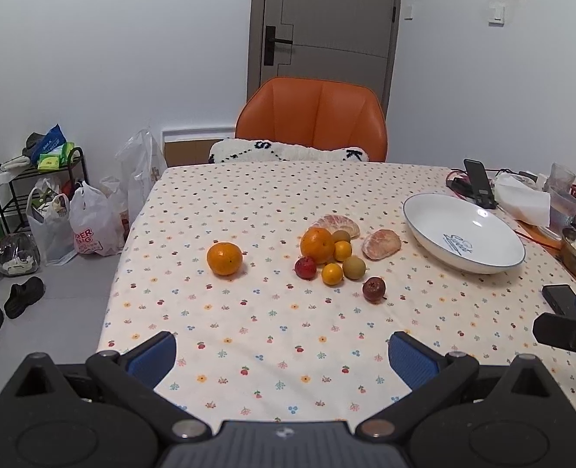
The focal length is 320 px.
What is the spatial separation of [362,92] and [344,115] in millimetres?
99

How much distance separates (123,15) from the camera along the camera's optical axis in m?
1.276

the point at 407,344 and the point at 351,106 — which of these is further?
the point at 351,106

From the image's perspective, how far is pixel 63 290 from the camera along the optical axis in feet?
4.191

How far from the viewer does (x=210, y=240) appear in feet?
1.370

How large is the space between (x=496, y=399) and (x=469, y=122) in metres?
1.501

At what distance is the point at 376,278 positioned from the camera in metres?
0.338

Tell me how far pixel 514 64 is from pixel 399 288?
1185 millimetres

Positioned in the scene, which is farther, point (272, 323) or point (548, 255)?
point (548, 255)

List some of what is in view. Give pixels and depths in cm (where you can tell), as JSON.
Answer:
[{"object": "orange chair", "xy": [312, 117], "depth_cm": 100.4}, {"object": "white bowl", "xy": [418, 228]}, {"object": "green-brown fruit", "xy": [354, 267], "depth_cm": 36.0}, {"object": "lone orange", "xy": [224, 258], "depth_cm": 34.2}]

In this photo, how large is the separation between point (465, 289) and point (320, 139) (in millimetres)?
763

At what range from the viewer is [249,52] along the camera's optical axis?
156.8 cm

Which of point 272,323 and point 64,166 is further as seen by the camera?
point 64,166

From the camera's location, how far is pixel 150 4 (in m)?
1.288

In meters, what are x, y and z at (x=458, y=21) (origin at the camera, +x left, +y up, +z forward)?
(-0.804, 1.024, 1.125)

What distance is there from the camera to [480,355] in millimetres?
276

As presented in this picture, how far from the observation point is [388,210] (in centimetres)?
52.6

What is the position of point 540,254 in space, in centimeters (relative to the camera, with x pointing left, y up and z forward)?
(-45.5, -2.6, 44.9)
